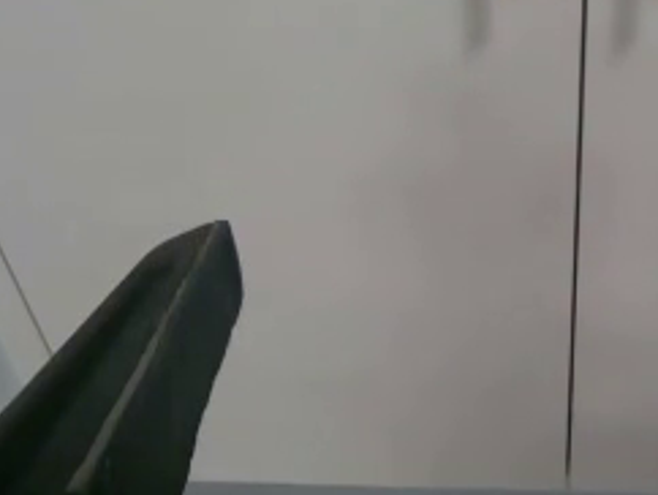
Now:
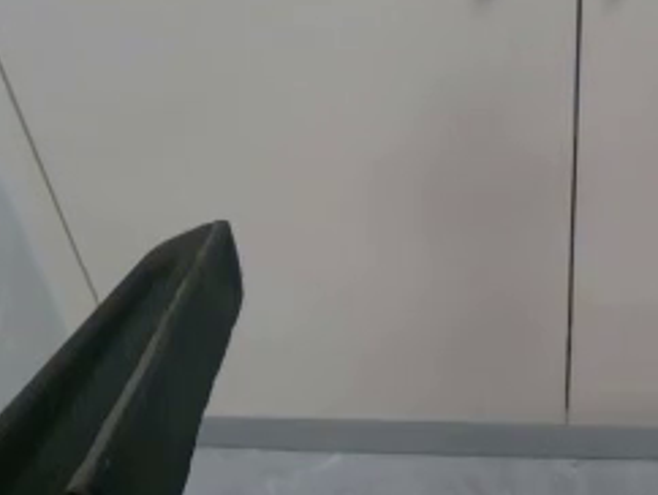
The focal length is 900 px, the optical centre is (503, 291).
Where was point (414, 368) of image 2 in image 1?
[402, 434]
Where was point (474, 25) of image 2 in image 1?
[464, 77]
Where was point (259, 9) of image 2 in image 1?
[222, 58]
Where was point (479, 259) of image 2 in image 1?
[472, 323]
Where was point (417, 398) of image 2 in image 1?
[405, 464]
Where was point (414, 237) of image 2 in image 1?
[400, 301]
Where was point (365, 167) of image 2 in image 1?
[345, 227]
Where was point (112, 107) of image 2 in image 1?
[62, 163]
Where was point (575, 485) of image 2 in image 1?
out of view
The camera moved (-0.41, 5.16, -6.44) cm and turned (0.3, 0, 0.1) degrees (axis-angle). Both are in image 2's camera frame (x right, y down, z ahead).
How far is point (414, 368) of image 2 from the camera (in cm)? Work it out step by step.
Same point in image 1: (402, 434)
Lens distortion: small
Without the rotation = (402, 434) rotated by (-0.3, 0, -0.1) degrees = (402, 439)
Shift in y = 439 − 368 = 71 px
Pixels from centre = 439 − 291 = 148 px
Depth = (focal length × move down − pixels from centre × move ahead) / shift = (900 × 5.16 − 148 × (-6.44)) / 71 = (4644 − (-953.12)) / 71 = 5597.12 / 71 = 78.8 cm
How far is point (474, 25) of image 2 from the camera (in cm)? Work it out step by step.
Same point in image 1: (464, 77)
Lens distortion: small
Without the rotation = (464, 77) rotated by (-0.3, 0, -0.1) degrees = (464, 82)
Shift in y = 82 − 25 = 57 px
Pixels from centre = 82 − 291 = -209 px
Depth = (focal length × move down − pixels from centre × move ahead) / shift = (900 × 5.16 − (-209) × (-6.44)) / 57 = (4644 − 1345.96) / 57 = 3298.04 / 57 = 57.9 cm
